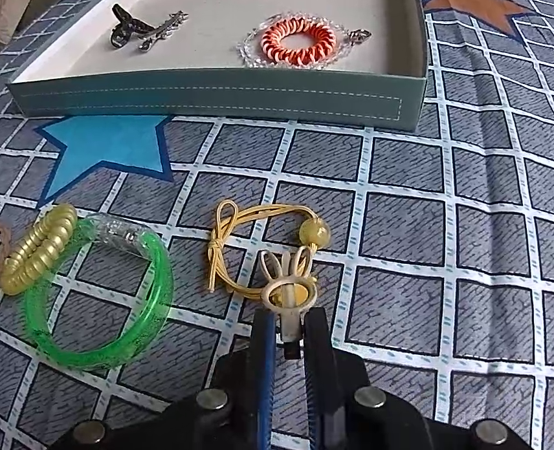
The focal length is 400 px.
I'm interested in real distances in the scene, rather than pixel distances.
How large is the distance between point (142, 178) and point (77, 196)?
0.138 ft

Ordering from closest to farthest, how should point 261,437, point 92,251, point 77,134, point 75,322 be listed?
point 261,437 → point 75,322 → point 92,251 → point 77,134

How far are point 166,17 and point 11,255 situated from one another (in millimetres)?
261

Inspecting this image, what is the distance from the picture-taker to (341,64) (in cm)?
24.8

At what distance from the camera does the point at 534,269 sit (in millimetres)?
152

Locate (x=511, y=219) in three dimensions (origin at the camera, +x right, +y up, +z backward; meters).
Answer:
(0.113, 0.002, -0.168)

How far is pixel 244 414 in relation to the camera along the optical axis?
72 millimetres

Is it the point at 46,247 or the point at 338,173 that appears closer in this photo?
the point at 46,247

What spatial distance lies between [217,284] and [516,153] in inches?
6.82

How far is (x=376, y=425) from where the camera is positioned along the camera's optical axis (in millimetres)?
66

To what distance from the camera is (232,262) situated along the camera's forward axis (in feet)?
0.57

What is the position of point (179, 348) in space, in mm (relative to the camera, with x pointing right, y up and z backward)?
(-39, -50, -153)

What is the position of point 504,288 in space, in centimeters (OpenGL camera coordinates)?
(9.8, -2.7, -15.0)

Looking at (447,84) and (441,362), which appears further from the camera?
(447,84)

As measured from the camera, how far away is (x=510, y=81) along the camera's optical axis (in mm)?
228

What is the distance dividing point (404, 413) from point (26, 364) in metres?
0.17

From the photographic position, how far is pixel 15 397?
0.466 feet

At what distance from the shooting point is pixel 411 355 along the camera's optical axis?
5.57 inches

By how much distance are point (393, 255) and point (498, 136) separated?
0.10m

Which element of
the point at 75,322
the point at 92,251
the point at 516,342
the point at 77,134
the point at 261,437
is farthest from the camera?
the point at 77,134

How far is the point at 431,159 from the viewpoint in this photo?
196 millimetres

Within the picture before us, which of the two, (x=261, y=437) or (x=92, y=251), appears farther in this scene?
(x=92, y=251)

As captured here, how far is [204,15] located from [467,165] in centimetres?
25.9
